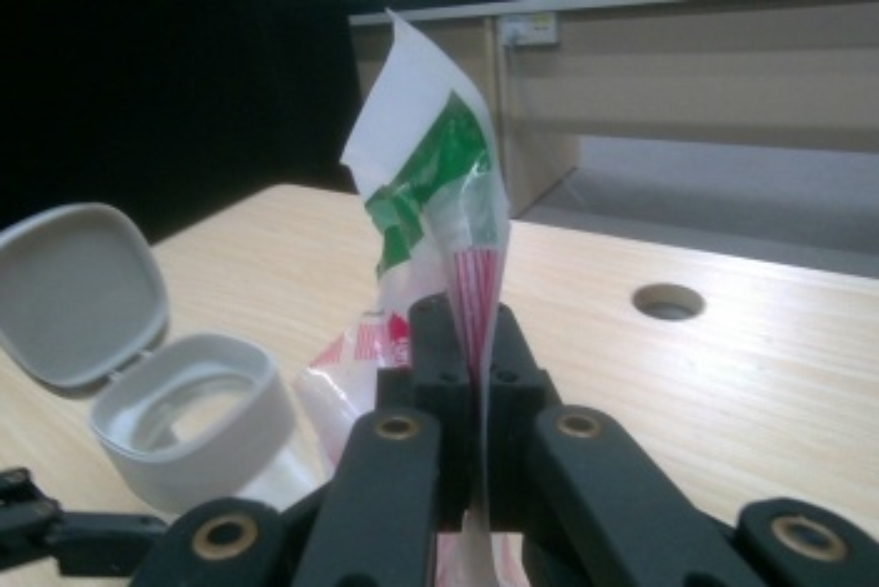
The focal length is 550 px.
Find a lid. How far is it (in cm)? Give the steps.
Position in the image: (63, 278)
Edges: (24, 220), (119, 367)
Size in the image = sqrt((119 - 24)**2 + (367 - 220)**2) = 175 px
Real size ~ 7.8 cm
Depth = focal length * real size / size in the image = 550 * 7.8 / 175 = 24.5 cm
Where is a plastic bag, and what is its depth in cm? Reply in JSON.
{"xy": [420, 161], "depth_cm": 11.5}
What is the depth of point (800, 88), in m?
1.30
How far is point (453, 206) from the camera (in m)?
0.10
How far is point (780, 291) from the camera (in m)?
0.40
